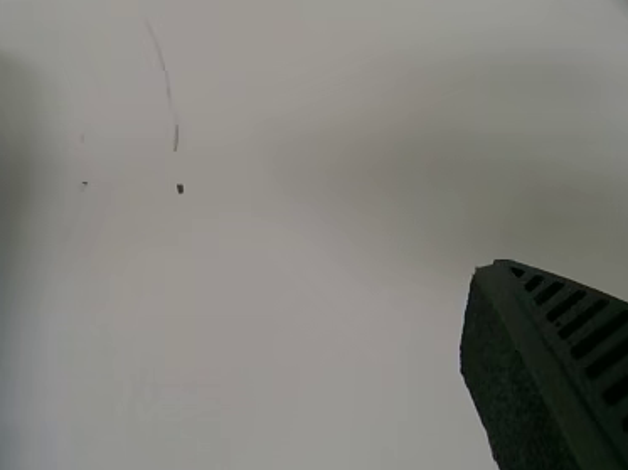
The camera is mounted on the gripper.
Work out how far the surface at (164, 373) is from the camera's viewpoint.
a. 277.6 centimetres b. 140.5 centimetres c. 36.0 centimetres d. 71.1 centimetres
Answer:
c
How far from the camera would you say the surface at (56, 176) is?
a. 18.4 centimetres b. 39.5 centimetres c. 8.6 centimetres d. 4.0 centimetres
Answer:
b
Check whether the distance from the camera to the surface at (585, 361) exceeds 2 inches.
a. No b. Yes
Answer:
b
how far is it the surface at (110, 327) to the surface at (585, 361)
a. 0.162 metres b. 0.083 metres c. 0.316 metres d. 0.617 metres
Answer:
c
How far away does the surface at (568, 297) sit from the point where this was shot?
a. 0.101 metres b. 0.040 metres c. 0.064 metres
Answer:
a
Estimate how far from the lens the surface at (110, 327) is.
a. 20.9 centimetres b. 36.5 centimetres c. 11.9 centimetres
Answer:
b
